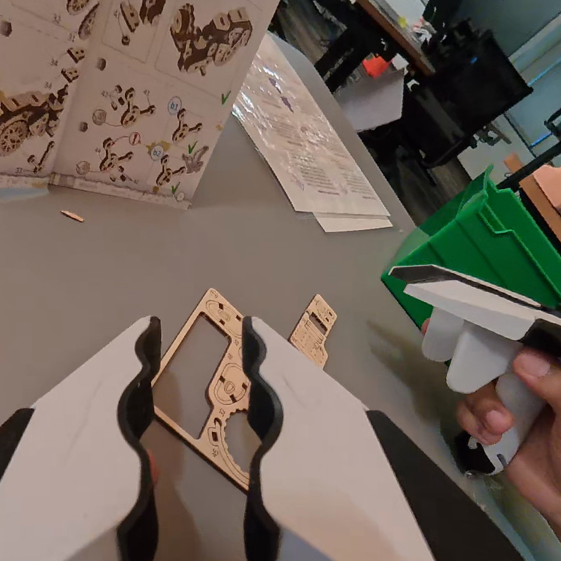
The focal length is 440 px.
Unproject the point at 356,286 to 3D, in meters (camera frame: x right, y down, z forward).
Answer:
(0.059, 0.009, 0.387)

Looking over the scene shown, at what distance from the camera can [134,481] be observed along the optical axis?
0.069 meters

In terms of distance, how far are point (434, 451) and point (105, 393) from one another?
0.954ft

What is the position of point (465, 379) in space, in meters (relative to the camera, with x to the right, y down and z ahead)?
(0.108, 0.063, 0.280)

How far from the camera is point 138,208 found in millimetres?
236

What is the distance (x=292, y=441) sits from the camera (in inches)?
3.28

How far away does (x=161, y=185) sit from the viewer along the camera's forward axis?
246 millimetres

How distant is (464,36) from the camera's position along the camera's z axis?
3.451 metres

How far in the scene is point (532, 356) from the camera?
0.271 meters

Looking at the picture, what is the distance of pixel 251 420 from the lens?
4.18 inches

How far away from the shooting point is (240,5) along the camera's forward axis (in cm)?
22.3

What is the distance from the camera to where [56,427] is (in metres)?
0.078

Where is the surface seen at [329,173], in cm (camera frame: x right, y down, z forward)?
(4.4, -10.1, 49.2)
